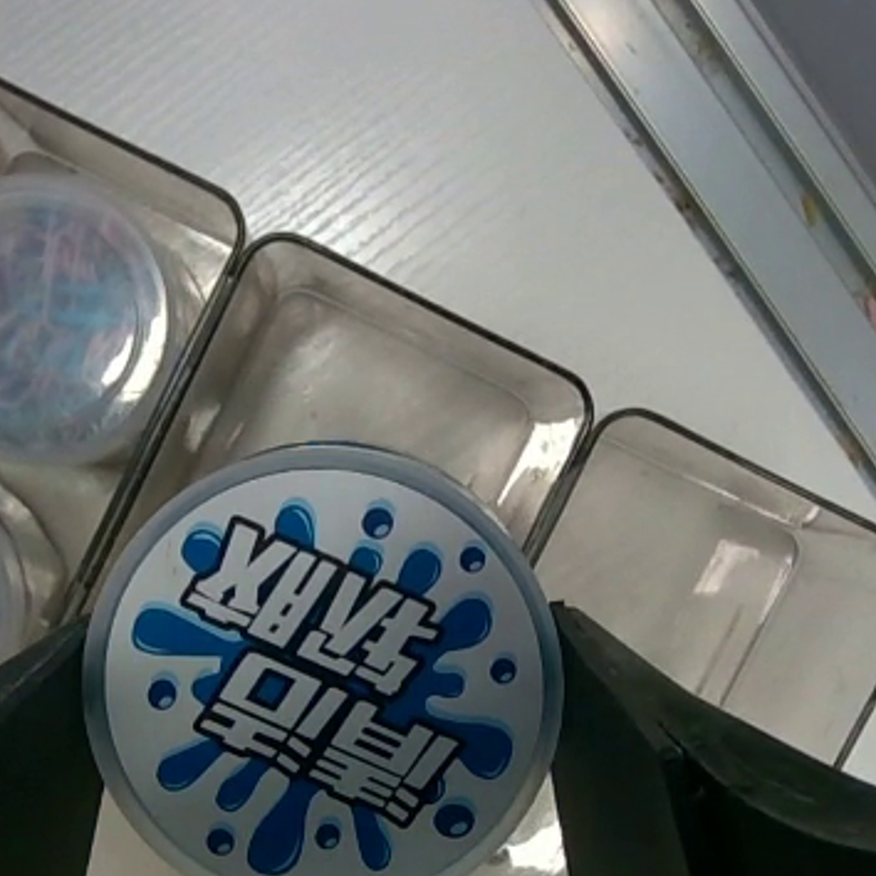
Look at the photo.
From this vantage point, how far off is the blue-lidded jar located at (322,661)? (in cm) Answer: 12.4 cm.
